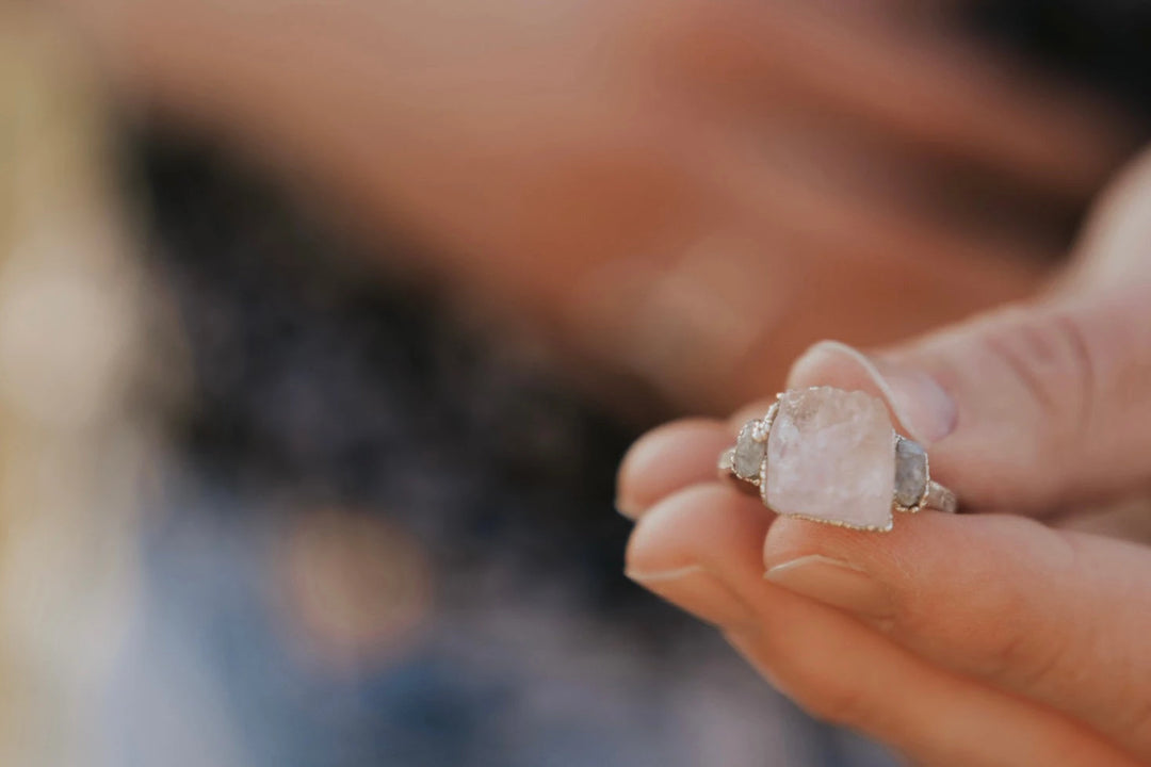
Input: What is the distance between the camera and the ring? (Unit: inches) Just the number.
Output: 4.8
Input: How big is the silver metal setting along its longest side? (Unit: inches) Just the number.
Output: 0.9
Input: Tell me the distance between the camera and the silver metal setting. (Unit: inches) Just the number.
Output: 5.1
